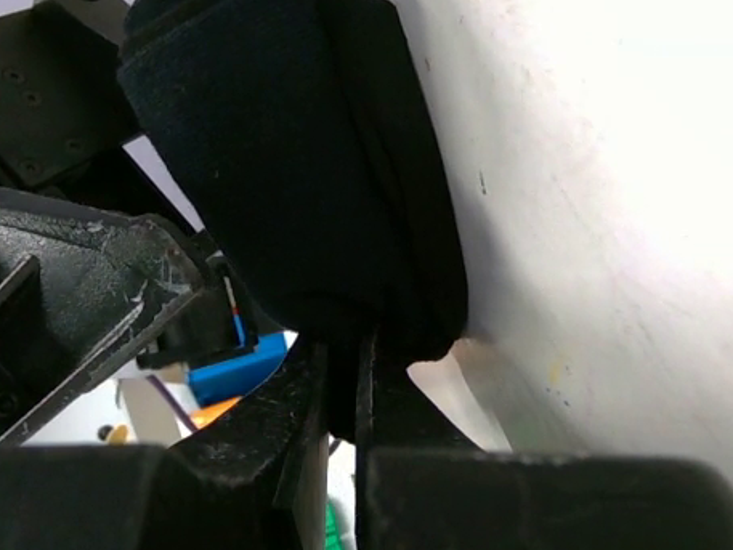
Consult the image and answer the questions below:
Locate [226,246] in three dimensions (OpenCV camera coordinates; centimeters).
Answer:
(-2.8, -0.6, 12.7)

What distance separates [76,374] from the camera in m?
0.12

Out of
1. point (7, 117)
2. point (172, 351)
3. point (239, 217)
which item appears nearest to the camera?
point (239, 217)

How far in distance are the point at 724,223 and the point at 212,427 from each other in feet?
0.21

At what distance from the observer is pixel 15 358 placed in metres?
0.14

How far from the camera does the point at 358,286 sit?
5.11 inches

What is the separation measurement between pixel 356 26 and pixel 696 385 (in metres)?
0.09

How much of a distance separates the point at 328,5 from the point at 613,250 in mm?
76

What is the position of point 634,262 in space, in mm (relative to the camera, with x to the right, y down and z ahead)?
(27, -1, 62)

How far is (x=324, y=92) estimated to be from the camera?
0.376 ft

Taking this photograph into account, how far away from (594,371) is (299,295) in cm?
6.8

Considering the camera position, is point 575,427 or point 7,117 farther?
point 7,117

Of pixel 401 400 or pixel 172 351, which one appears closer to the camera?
pixel 401 400

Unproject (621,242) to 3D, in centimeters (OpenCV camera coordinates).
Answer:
(2.6, -0.3, 6.4)

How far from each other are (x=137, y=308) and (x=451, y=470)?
0.290ft

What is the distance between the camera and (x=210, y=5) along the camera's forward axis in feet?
0.35

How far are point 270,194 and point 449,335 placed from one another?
0.05m

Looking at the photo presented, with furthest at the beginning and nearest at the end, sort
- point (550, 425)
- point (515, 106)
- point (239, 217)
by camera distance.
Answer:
point (239, 217) → point (550, 425) → point (515, 106)

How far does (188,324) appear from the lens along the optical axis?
18.41 inches

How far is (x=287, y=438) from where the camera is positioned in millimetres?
79

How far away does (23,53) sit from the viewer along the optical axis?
188 mm

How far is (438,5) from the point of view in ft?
0.31

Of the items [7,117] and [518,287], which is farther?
[7,117]
